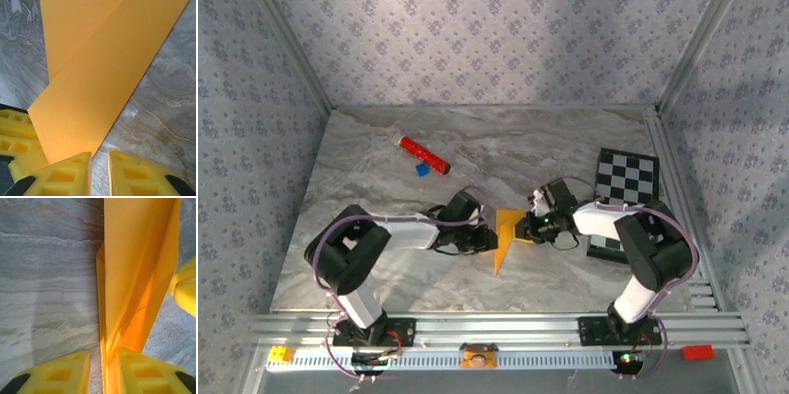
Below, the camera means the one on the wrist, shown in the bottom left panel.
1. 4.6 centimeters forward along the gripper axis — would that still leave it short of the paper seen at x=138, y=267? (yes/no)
no
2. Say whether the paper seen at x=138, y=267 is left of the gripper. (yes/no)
no
